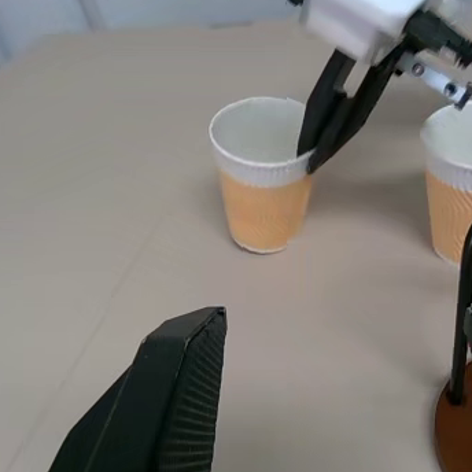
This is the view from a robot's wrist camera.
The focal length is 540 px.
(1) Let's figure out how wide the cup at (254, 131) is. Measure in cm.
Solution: 5.6 centimetres.
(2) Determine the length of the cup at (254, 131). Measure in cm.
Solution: 10.7 centimetres.
